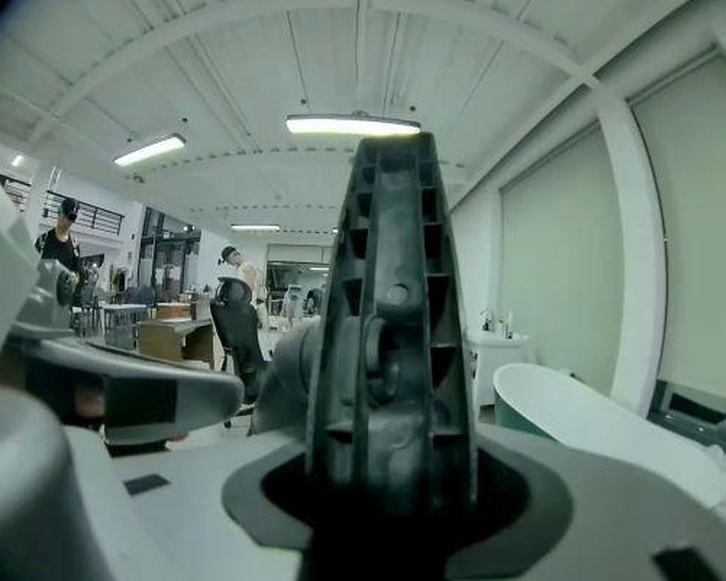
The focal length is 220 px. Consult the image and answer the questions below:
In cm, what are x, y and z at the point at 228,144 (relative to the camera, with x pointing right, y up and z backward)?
(-175.0, 185.4, -238.3)

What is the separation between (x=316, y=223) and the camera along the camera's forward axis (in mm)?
4669

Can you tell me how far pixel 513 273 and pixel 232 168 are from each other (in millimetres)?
3716

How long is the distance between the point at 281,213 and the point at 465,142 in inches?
151.57

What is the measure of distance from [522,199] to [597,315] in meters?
1.520

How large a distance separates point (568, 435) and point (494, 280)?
6.353 feet

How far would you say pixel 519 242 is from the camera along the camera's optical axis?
197.9 cm

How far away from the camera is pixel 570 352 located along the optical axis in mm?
1188

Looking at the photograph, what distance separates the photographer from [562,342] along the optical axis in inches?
50.26

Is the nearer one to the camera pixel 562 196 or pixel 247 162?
pixel 562 196

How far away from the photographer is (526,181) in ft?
6.117

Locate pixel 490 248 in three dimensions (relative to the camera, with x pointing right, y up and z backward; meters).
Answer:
(1.503, 0.530, -2.330)

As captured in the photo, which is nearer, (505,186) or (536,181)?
(536,181)

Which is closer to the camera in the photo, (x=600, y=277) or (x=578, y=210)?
(x=600, y=277)

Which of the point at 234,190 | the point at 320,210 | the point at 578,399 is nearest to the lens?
the point at 578,399

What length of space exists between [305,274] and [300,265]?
0.219 metres

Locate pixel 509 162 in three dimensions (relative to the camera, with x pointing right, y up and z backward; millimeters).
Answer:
(1570, 1479, -1951)

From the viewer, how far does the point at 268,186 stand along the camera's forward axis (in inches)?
140.86

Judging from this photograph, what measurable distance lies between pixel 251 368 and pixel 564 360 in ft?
7.627

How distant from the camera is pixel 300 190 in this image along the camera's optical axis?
3748mm

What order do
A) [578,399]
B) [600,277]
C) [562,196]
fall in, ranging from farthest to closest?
[562,196] → [600,277] → [578,399]

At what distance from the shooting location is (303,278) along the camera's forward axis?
15.899 ft

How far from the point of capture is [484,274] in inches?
95.75
